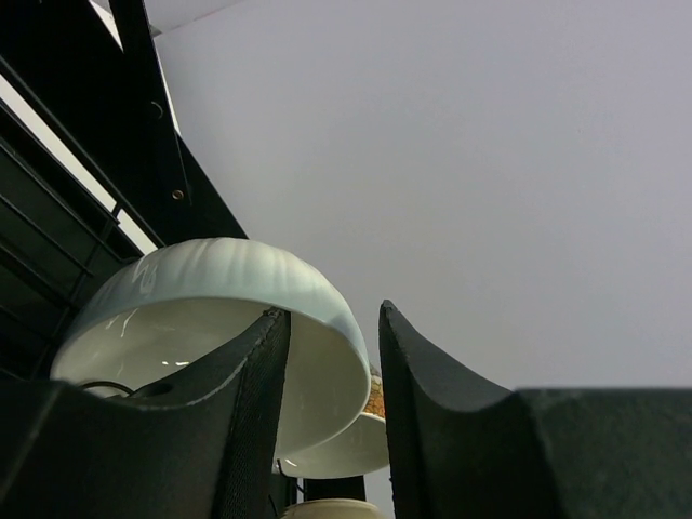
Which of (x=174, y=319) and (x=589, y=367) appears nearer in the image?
(x=174, y=319)

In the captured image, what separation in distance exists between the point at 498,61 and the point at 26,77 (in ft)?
1.269

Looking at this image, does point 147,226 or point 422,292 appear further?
point 422,292

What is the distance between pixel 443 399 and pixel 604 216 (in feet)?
1.373

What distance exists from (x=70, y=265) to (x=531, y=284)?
385mm

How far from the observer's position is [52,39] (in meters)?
0.152

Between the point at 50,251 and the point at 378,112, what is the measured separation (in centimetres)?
32.7

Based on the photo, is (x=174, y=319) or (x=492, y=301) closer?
(x=174, y=319)

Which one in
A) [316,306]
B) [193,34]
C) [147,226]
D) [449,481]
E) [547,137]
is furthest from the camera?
[193,34]

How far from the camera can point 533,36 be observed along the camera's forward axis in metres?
0.403

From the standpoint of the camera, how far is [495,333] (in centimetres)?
42.9

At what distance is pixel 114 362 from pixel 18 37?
124 millimetres

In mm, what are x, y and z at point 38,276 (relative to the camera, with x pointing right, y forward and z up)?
(-133, 176, -6)

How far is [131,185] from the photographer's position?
7.86 inches

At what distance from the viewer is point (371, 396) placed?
0.249 metres

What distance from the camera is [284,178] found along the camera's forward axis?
447 millimetres

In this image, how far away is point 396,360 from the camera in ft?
0.328

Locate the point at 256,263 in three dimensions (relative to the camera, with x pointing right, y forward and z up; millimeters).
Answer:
(-33, 146, 0)

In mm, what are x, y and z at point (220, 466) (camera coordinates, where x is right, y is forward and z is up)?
(-23, 72, -35)

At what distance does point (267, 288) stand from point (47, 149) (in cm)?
12.8

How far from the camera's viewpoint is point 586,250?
1.349 feet

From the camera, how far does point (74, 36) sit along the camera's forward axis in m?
0.152

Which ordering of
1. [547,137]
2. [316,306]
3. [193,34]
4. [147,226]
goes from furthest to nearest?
[193,34]
[547,137]
[147,226]
[316,306]
